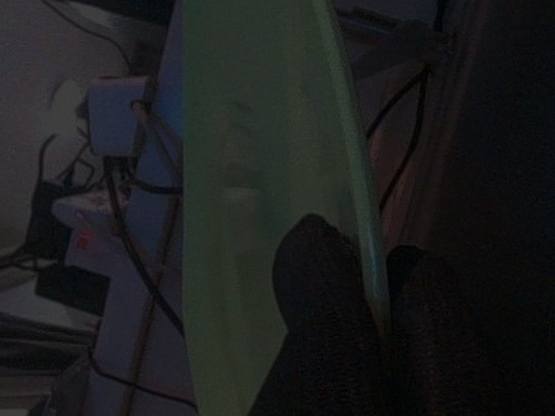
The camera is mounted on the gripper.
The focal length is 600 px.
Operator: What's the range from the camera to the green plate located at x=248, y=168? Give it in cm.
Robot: 19.1 cm
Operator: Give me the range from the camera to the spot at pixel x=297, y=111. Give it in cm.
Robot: 15.6 cm
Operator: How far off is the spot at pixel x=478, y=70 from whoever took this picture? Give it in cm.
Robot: 45.5 cm
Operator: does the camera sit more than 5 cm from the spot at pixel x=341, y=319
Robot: yes
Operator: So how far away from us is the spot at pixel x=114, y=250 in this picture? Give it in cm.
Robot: 55.3 cm
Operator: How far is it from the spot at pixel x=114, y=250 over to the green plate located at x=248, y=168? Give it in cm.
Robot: 39.1 cm
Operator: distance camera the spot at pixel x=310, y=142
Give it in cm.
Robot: 15.1 cm
